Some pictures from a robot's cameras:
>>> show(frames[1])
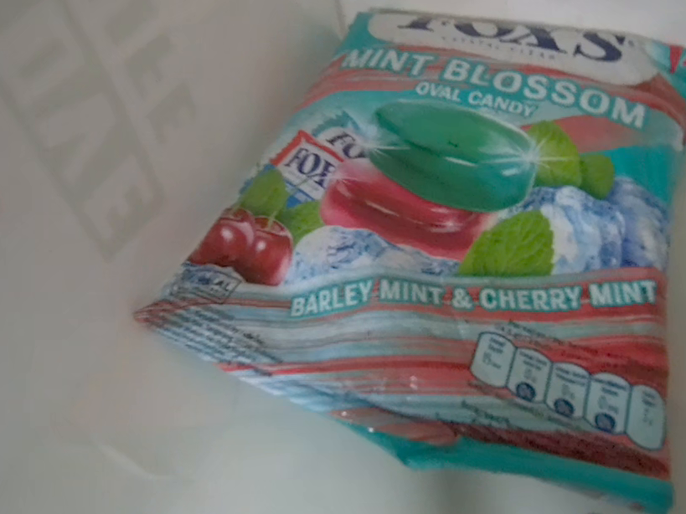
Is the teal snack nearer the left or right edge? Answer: Right.
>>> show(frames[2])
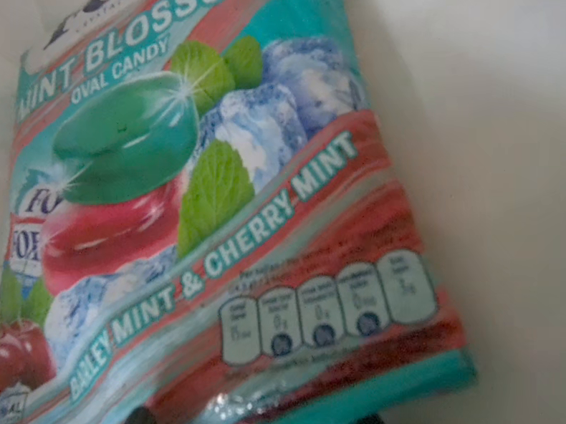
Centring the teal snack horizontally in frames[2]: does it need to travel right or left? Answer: Right.
